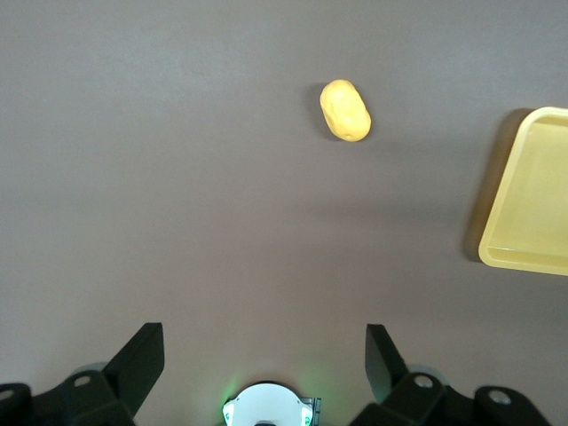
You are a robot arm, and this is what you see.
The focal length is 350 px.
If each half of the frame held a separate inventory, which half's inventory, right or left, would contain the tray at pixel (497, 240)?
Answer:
Right
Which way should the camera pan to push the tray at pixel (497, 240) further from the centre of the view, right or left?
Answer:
Left
